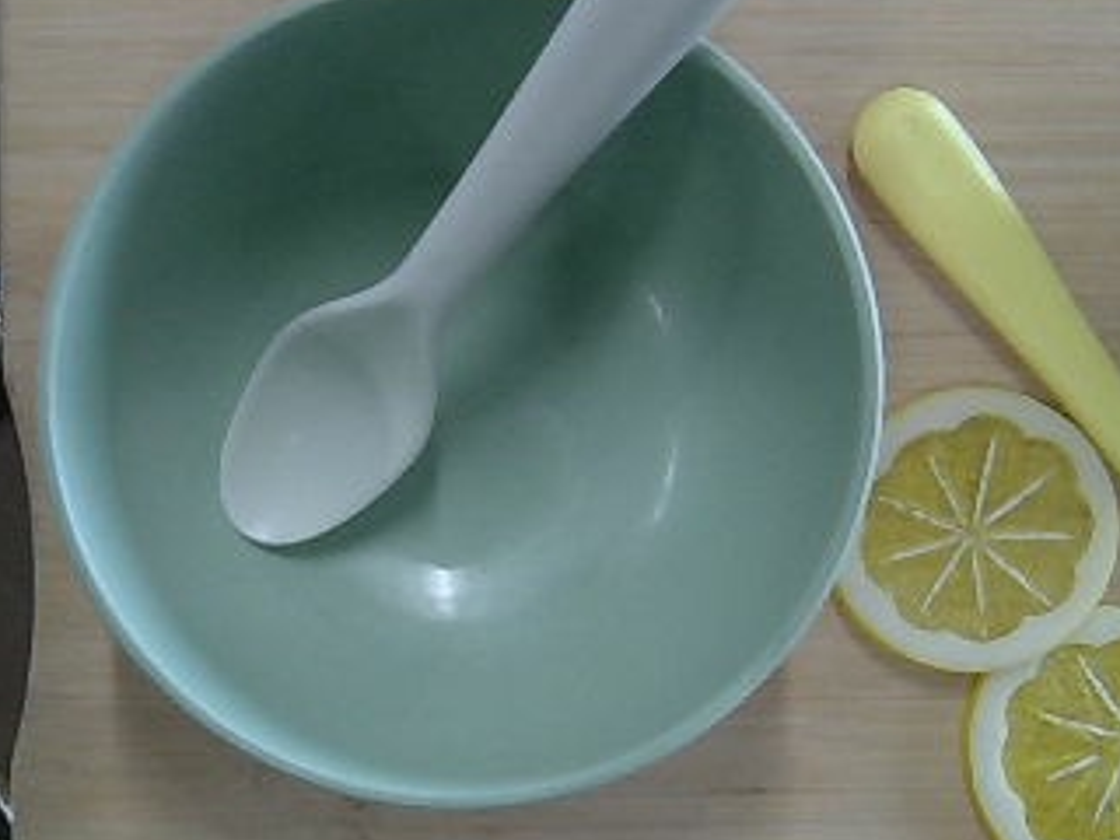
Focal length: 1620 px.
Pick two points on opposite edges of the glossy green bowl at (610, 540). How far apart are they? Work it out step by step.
True span ≈ 13.4 cm
Edge pixels: (81, 211), (833, 570)
Apparent span = √((833 - 81)² + (570 - 211)²) = 833 px
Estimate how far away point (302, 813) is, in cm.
33.5
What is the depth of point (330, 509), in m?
0.30
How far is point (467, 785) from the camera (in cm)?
26.1
